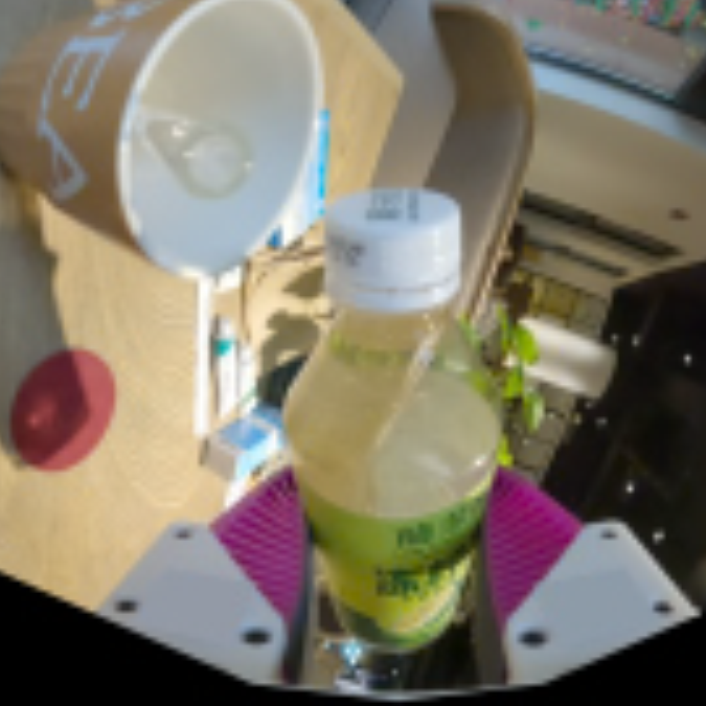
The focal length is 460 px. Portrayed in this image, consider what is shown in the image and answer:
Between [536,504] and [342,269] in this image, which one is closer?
[342,269]

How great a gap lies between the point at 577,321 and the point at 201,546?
22.262 feet

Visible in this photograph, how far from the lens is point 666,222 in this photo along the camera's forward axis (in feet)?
7.917

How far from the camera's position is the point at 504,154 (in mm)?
1289

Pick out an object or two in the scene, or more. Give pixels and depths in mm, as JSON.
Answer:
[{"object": "white cup", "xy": [222, 112], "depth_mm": 153}, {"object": "small pink cap", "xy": [60, 415], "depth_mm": 244}]

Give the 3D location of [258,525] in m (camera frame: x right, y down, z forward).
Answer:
(-0.025, 0.045, 0.111)

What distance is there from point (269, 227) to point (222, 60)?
64mm

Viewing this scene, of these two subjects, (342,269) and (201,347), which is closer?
(342,269)

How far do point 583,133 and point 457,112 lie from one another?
0.775 metres

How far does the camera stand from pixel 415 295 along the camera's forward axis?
88 mm

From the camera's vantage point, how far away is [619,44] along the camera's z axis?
1002mm

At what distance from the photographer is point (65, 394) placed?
0.799ft

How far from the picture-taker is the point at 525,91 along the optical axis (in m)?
1.121

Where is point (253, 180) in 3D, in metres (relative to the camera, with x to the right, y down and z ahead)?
(-0.038, -0.063, 0.160)

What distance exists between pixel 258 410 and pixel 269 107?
1.313 ft

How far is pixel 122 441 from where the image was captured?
31.6 centimetres

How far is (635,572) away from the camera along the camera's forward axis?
3.08 inches
